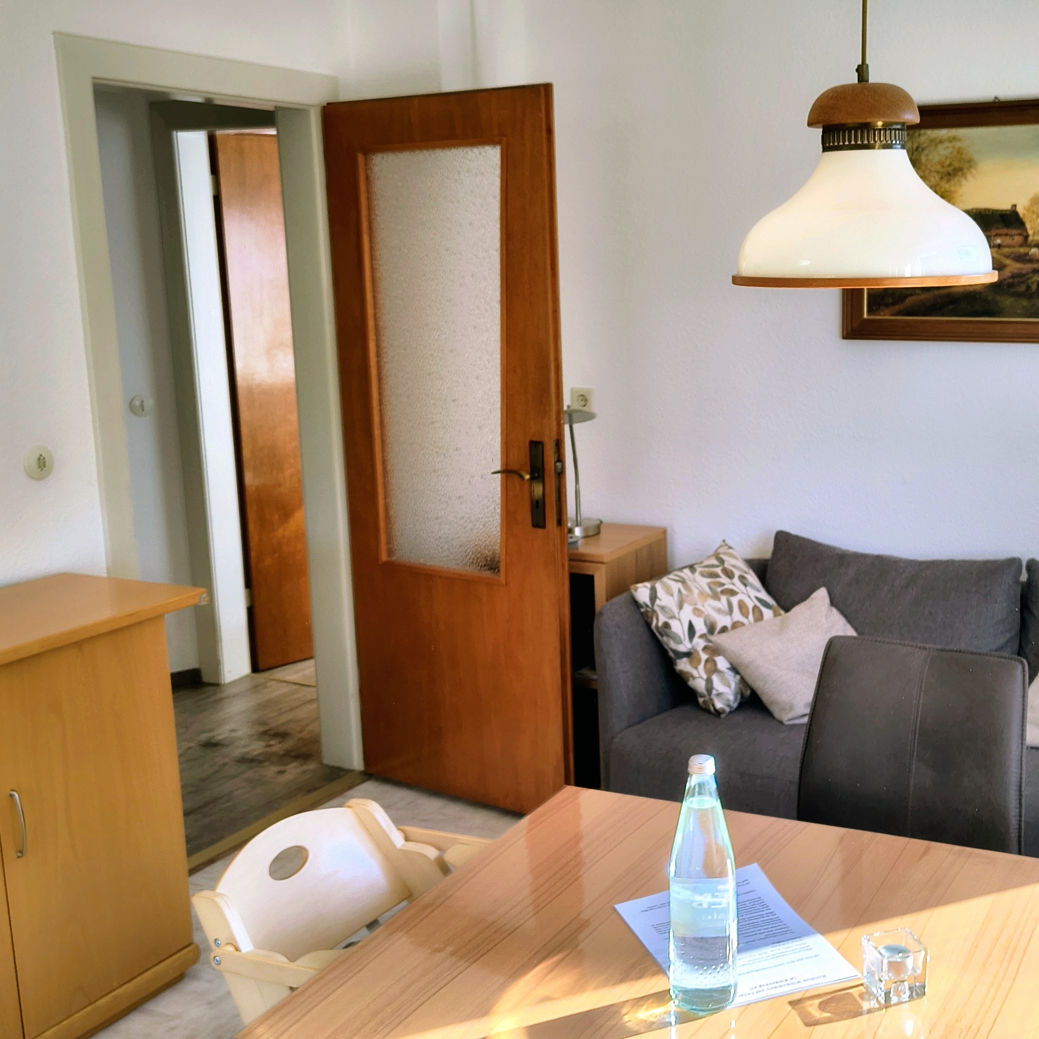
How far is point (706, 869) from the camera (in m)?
1.482
